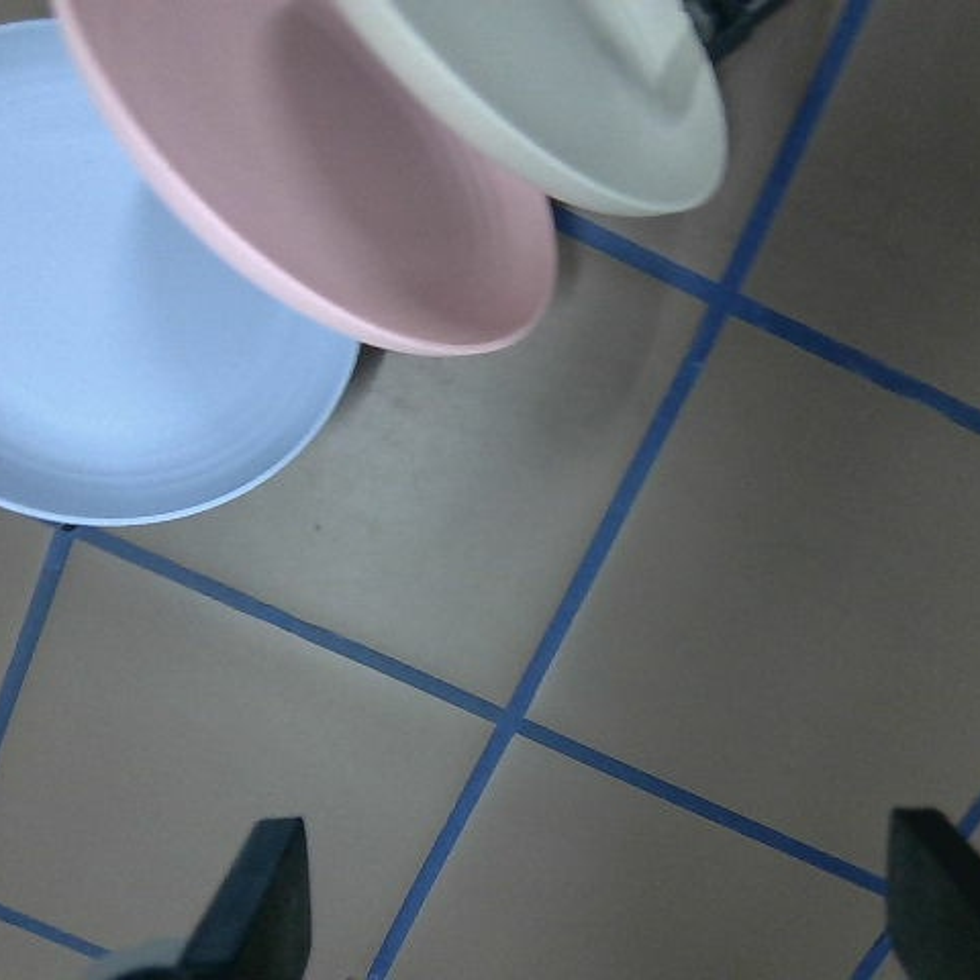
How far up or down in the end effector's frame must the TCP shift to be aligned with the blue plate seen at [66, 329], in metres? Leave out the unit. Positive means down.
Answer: -0.099
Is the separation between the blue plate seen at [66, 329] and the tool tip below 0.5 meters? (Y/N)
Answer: Y
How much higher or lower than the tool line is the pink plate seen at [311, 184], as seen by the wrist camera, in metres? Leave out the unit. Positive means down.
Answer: -0.142
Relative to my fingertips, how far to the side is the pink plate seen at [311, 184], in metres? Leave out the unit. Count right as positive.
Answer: -0.083
